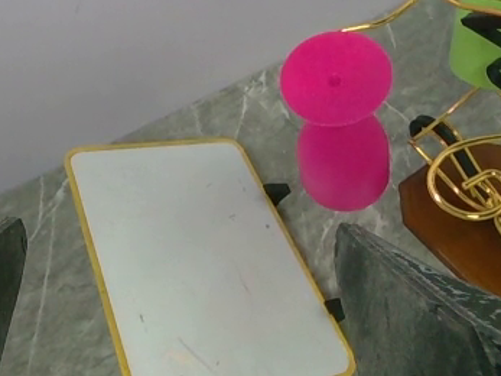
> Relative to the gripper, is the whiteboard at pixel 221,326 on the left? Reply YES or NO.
NO
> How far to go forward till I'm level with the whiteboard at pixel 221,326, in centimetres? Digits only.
13.2
